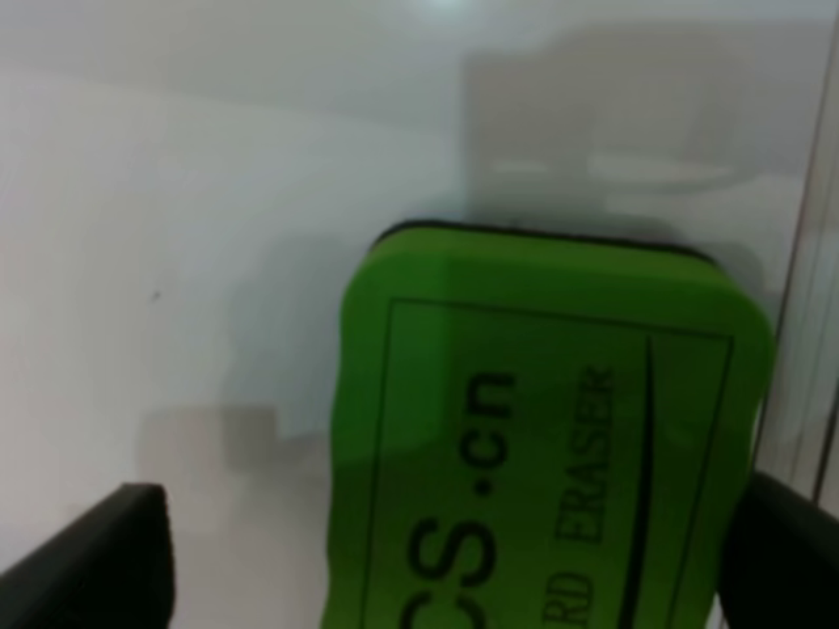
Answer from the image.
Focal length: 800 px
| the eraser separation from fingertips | 1.9cm. |
